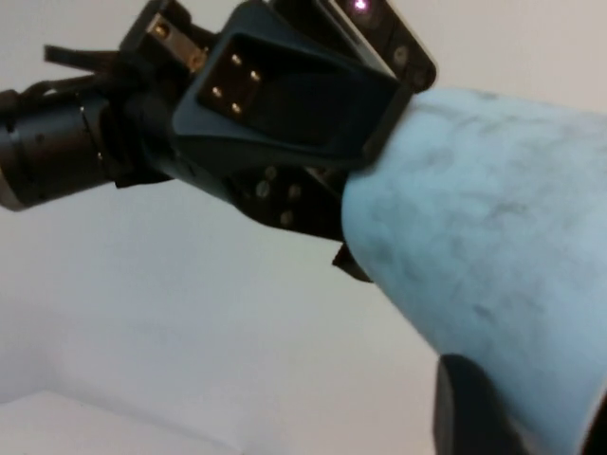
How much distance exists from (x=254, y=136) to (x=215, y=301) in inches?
26.98

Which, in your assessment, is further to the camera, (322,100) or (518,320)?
(322,100)

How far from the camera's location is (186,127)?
17.9cm

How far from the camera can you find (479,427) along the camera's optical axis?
0.285 ft

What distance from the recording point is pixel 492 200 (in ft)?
0.38

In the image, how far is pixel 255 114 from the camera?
16.8 centimetres

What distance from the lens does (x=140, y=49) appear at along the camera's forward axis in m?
0.18

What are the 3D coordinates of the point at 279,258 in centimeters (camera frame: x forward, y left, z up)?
(76.0, 2.9, -2.4)

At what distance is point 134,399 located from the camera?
974mm

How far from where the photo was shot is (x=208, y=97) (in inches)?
6.73

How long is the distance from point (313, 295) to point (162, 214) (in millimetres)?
249

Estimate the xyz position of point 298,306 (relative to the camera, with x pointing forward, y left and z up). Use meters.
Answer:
(0.772, 0.004, -0.090)

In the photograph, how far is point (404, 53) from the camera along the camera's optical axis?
0.883 feet

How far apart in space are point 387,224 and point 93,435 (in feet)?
2.92

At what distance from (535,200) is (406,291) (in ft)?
0.13

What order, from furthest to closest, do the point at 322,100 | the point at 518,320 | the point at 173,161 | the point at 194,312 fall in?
the point at 194,312, the point at 173,161, the point at 322,100, the point at 518,320

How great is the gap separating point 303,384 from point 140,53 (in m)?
0.68

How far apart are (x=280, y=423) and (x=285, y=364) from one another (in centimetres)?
10.2

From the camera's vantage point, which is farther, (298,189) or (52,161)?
(52,161)

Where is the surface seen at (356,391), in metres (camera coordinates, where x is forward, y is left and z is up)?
(0.769, -0.073, -0.203)

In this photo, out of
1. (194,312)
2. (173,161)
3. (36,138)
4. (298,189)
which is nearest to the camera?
(298,189)

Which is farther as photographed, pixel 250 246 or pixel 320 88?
pixel 250 246

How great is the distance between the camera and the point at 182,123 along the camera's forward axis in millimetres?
179
